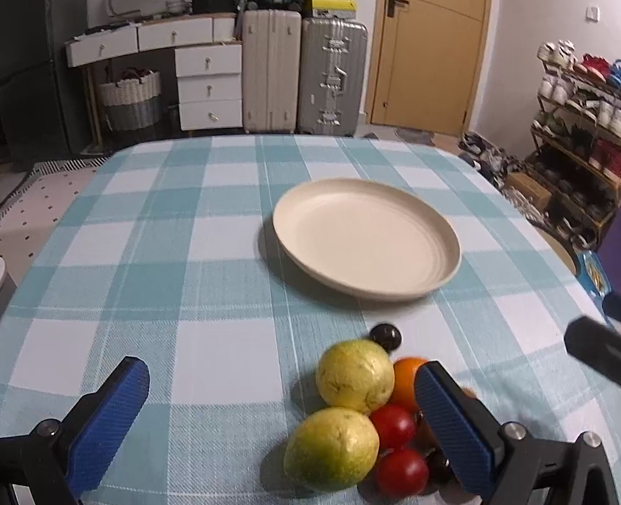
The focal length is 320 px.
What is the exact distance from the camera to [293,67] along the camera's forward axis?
1700mm

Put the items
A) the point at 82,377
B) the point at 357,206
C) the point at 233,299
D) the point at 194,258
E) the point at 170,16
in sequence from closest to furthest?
the point at 82,377 < the point at 233,299 < the point at 194,258 < the point at 357,206 < the point at 170,16

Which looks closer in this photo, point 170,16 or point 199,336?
point 199,336

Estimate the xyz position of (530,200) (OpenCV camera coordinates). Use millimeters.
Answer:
(1313, -321, 1552)

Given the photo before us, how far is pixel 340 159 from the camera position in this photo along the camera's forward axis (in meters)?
0.585

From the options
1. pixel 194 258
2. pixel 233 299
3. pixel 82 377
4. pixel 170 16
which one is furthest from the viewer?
pixel 170 16

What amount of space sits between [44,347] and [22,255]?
4.324 feet

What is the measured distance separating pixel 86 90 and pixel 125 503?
231.6 cm

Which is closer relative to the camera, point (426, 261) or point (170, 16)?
point (426, 261)

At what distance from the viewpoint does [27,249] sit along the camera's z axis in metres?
1.047

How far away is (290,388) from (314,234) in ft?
0.650

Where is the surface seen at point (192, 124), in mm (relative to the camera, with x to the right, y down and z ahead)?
(-731, -824, 1813)

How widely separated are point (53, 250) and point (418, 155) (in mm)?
707

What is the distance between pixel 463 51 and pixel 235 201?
2.808 m

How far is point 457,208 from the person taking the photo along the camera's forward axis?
49.6 centimetres

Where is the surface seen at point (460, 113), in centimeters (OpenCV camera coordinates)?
(140.8, -129.4, 254.0)

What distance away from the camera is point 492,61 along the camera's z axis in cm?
217.1

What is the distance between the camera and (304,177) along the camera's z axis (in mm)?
513

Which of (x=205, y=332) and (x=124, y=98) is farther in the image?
(x=124, y=98)

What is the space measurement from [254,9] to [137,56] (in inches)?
32.91

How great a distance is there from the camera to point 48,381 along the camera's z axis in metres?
0.196

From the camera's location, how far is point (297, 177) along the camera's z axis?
1.664 feet

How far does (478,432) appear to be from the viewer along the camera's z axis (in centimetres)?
7.0
